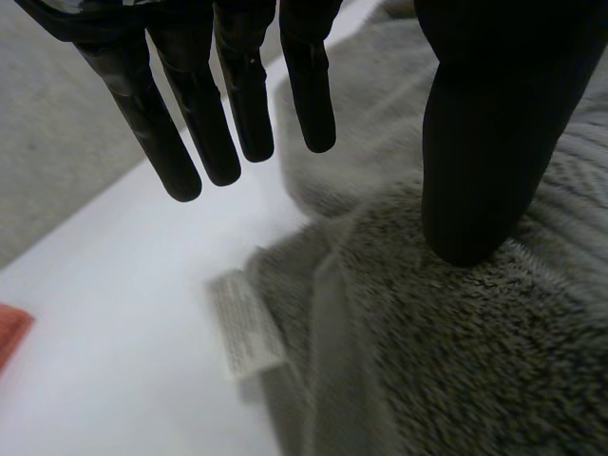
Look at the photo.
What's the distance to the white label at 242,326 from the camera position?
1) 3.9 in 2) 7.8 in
2
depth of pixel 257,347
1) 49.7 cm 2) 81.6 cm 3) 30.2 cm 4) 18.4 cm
4
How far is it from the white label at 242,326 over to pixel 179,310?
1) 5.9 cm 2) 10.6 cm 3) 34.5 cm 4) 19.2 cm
1
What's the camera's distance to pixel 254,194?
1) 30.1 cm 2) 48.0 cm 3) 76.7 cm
1
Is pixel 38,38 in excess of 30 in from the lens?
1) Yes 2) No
2
